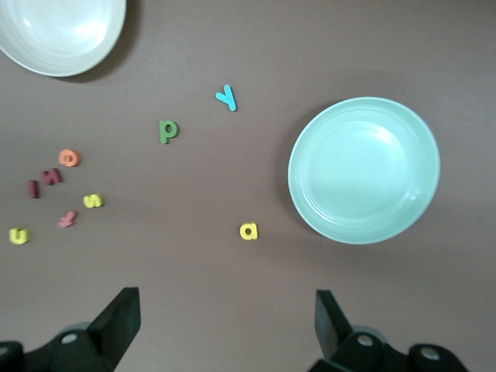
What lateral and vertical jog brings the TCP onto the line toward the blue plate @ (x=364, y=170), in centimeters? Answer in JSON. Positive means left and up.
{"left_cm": -17.4, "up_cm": 5.4}
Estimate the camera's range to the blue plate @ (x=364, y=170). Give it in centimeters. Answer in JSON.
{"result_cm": 41.9}
